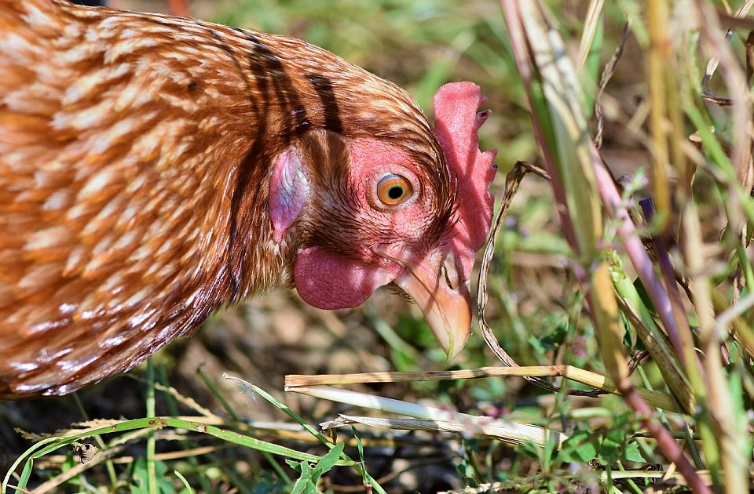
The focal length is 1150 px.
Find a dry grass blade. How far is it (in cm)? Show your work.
Location: (480, 372)
Opposite edges: (285, 378), (675, 403)
Size in pixels = sqrt((675 - 285)^2 + (403 - 378)^2) = 391 px
Real size ≈ 10.0 cm
Distance from the camera = focal length * real size / size in pixels = 1150 * 10.0 / 391 = 29.4 cm
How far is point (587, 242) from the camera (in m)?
0.254
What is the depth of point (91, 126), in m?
0.284
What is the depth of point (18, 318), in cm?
28.0
